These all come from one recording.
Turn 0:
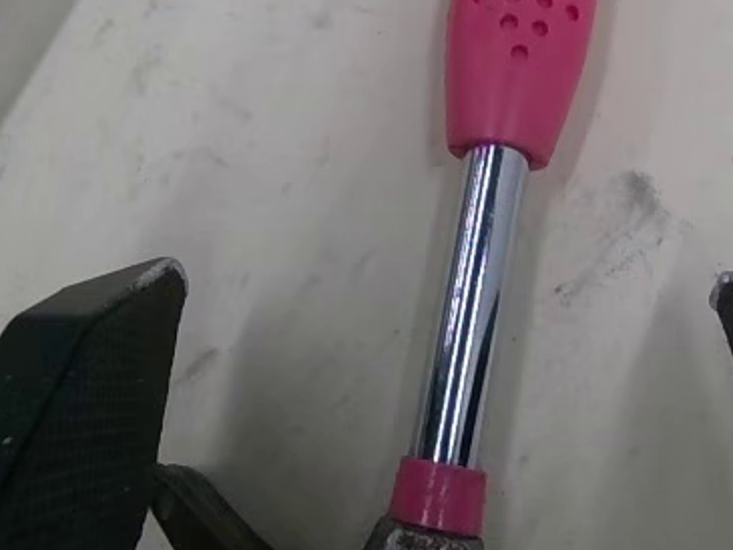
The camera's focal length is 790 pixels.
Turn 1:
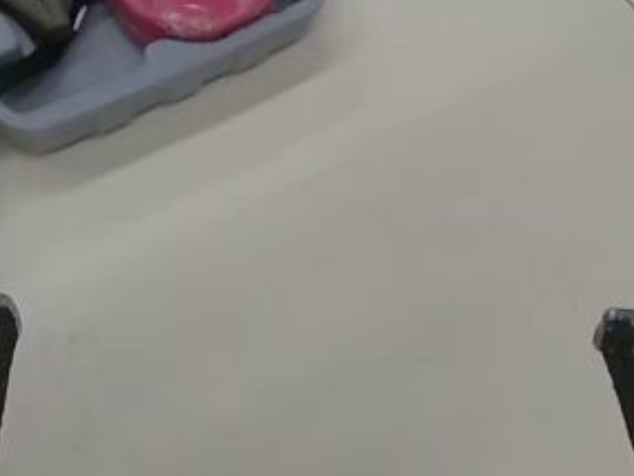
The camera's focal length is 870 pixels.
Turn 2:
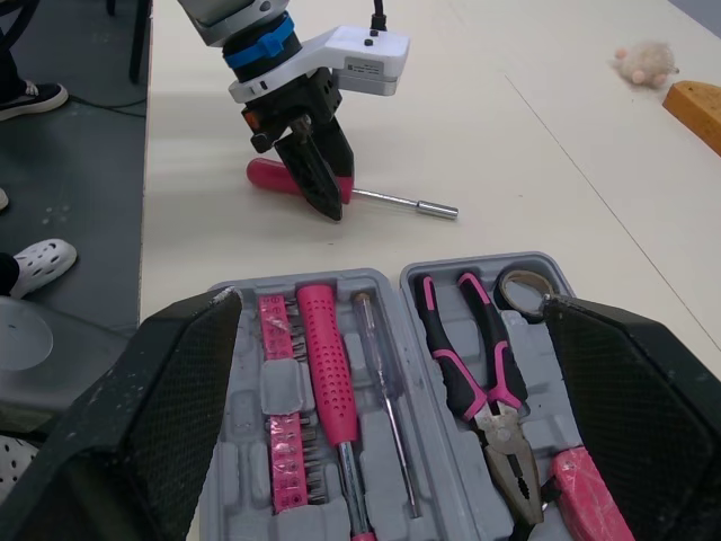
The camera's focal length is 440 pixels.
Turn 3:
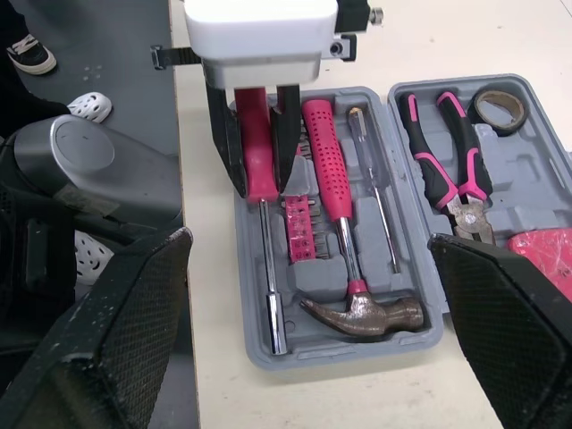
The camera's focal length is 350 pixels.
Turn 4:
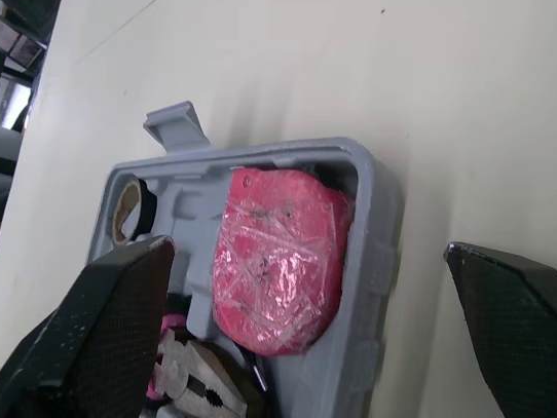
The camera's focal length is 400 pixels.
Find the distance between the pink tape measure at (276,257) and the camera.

about 122 millimeters

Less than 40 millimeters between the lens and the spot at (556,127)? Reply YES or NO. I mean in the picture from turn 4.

NO

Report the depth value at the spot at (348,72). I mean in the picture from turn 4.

about 144 millimeters

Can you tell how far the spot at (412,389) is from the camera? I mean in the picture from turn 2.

about 251 millimeters

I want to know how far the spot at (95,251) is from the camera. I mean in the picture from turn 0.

about 121 millimeters

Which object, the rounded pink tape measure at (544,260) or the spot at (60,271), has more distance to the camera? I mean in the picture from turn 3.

the spot at (60,271)

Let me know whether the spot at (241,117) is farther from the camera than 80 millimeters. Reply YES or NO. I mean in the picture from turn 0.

YES

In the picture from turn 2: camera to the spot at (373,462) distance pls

about 230 millimeters

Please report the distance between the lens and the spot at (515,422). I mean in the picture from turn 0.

about 109 millimeters

